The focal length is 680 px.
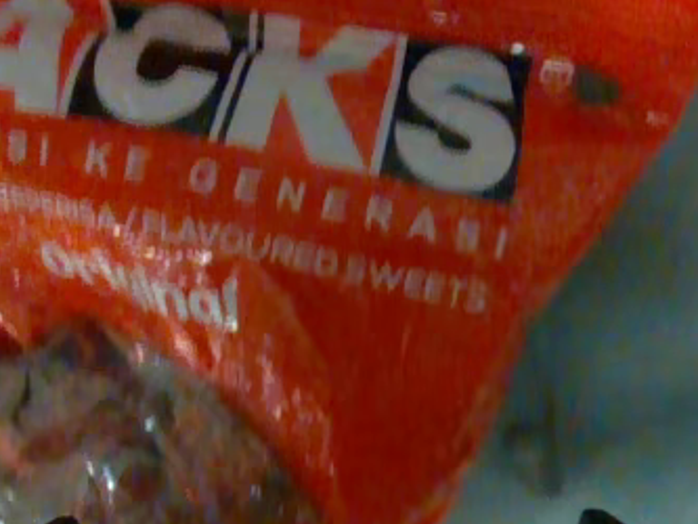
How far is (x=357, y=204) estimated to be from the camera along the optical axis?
0.263 feet

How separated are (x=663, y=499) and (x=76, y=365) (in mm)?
88

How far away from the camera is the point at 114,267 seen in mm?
85

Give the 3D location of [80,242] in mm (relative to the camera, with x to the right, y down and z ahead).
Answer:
(-33, -2, 84)

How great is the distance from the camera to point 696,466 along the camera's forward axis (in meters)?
0.097

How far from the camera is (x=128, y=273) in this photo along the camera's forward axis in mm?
84

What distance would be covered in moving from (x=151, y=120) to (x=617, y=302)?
6.8 centimetres

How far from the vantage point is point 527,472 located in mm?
106

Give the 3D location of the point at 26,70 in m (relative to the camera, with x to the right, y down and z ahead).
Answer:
(-0.039, -0.023, 0.082)

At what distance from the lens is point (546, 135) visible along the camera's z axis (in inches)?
3.32

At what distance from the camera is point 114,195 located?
81 mm

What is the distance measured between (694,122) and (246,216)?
6.0 cm

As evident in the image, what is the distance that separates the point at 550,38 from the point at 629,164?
1.8 centimetres

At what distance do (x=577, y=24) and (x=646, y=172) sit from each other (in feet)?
0.079

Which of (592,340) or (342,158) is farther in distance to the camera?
(592,340)

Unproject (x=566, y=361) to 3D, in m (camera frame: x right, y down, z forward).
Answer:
(0.033, 0.015, 0.102)

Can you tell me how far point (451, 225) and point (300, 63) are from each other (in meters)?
0.026

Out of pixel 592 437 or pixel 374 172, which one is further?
pixel 592 437

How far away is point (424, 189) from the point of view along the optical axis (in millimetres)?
81

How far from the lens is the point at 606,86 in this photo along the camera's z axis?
0.087 metres
